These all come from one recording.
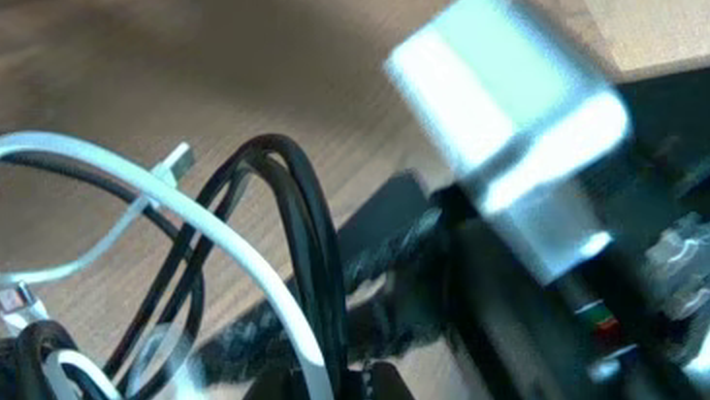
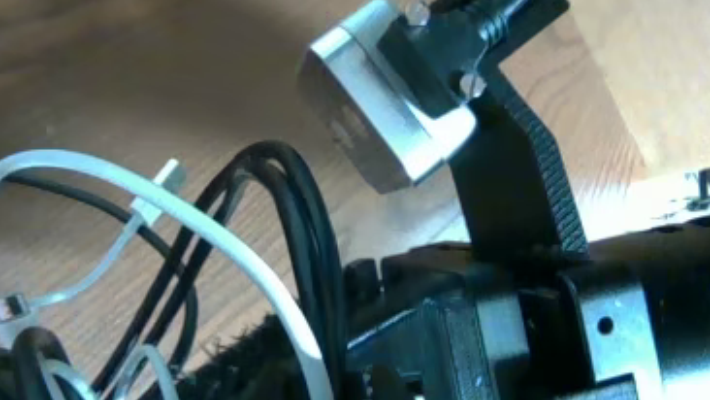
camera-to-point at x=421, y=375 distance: 117 mm
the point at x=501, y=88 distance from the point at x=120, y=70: 248 mm
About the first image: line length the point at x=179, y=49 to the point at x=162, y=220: 102 mm
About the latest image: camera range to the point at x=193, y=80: 363 mm
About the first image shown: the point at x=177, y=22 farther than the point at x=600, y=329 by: 215 mm
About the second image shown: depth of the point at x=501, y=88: 144 mm
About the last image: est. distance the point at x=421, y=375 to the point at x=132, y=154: 251 mm
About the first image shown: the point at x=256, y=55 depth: 394 mm
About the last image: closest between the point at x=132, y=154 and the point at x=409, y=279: the point at x=409, y=279
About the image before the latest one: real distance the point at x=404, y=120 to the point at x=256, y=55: 140 mm
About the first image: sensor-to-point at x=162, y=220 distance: 320 mm
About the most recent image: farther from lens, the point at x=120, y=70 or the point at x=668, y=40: the point at x=668, y=40
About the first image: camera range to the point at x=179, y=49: 354 mm
